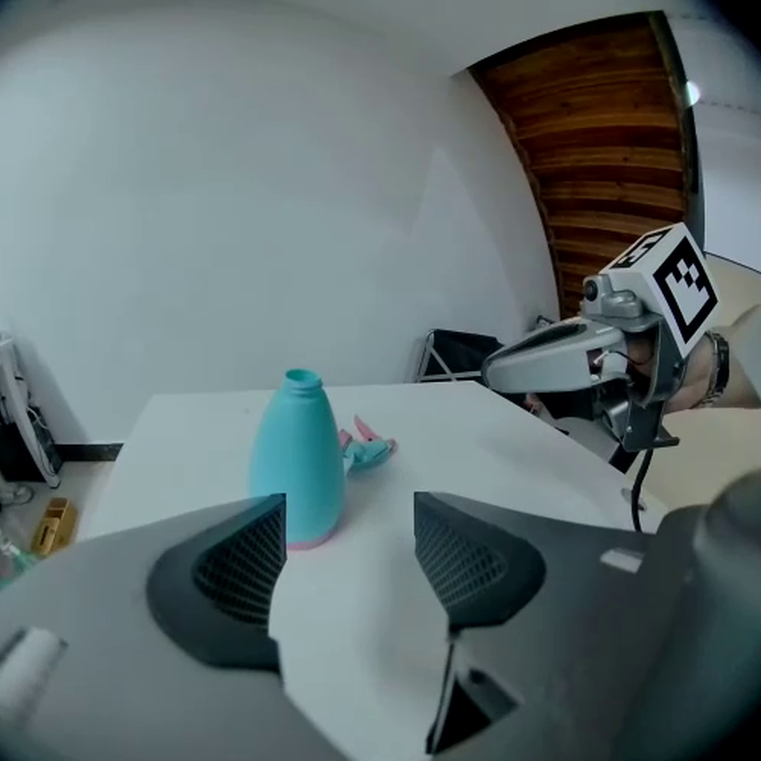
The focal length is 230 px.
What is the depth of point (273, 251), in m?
0.872
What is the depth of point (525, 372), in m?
0.122
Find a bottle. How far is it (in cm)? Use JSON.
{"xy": [296, 457], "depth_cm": 13.6}
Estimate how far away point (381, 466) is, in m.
0.279
